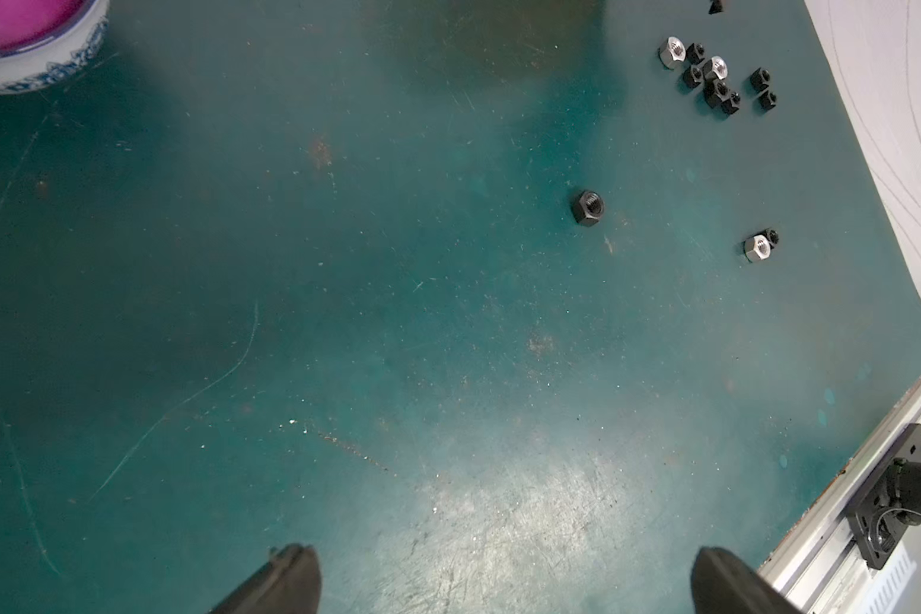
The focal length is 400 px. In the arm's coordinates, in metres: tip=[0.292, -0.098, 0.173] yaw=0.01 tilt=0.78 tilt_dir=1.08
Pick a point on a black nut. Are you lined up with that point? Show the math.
Black nut: pixel (589, 203)
Spot straight below the gripper: (392, 486)
Offset right in the picture ≈ 0.145 m
Offset up in the picture ≈ 0.200 m
Picture right, in the arm's axes = (cos(yaw), sin(yaw)) = (cos(0.01), sin(0.01)) = (1.000, 0.010)
Picture up, in the arm's axes = (-sin(yaw), cos(yaw)) = (-0.010, 1.000)
Move = offset right * picture right + offset up * picture up = 0.145 * (1.000, 0.010) + 0.200 * (-0.010, 1.000) = (0.143, 0.201) m
New position = tip + move = (0.292, -0.098) + (0.143, 0.201) = (0.435, 0.103) m
Distance to move = sqrt(0.143^2 + 0.201^2) = 0.247 m
Lined up (within 0.02 m)? 0.247 >= 0.02, so no
